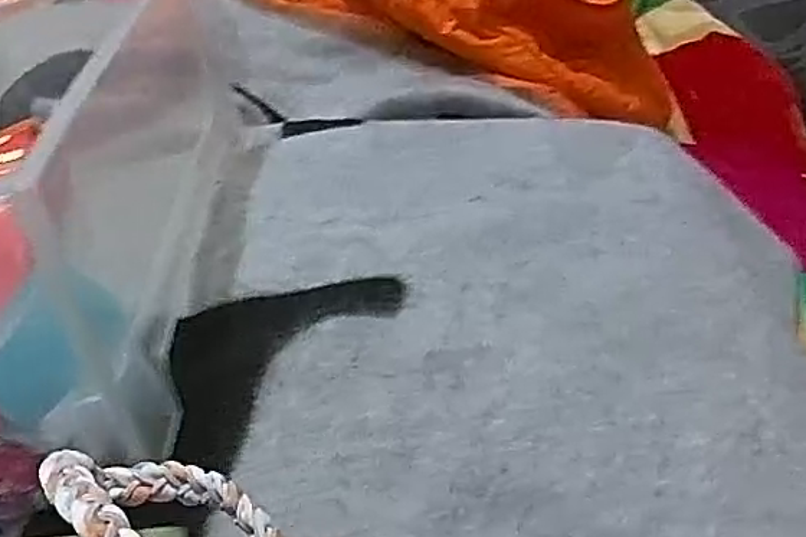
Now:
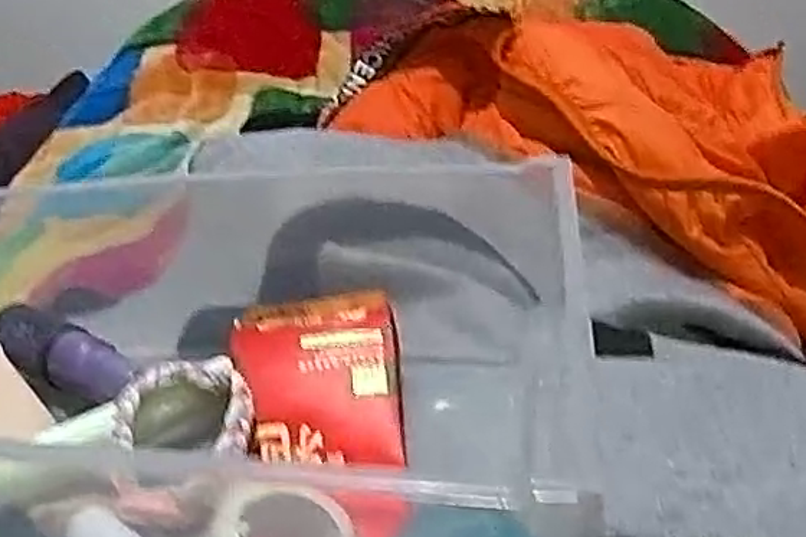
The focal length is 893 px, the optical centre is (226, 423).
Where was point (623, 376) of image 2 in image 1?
[293, 149]
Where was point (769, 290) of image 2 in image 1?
[544, 76]
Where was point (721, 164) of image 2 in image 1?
out of view
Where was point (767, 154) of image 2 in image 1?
out of view
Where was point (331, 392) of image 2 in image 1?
out of view
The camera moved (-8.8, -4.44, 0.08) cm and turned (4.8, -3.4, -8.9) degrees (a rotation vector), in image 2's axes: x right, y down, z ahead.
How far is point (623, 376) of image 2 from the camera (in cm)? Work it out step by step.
Match in image 1: (293, 149)
Lens distortion: too large to triangulate
Depth ≈ 29.2 cm
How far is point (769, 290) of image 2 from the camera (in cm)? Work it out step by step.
Match in image 1: (544, 76)
Lens distortion: too large to triangulate
Depth ≈ 43.4 cm
